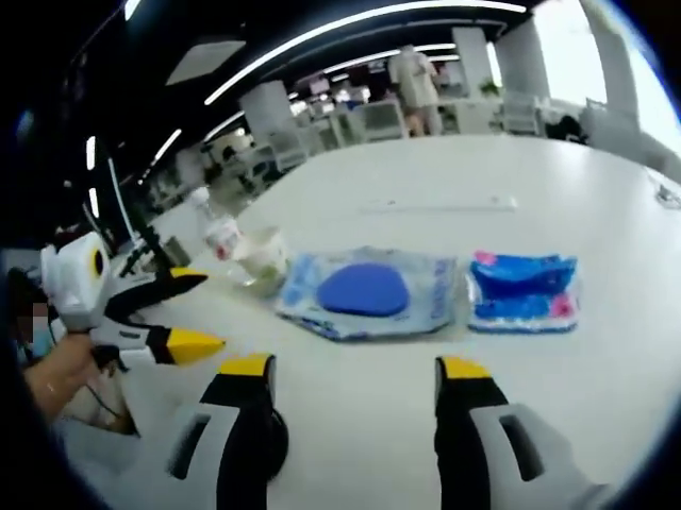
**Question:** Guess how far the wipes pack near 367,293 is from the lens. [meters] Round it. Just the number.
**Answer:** 0.25

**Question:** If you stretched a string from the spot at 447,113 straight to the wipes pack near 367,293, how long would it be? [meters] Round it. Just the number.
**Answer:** 3.12

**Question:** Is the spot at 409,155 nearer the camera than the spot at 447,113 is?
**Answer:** yes

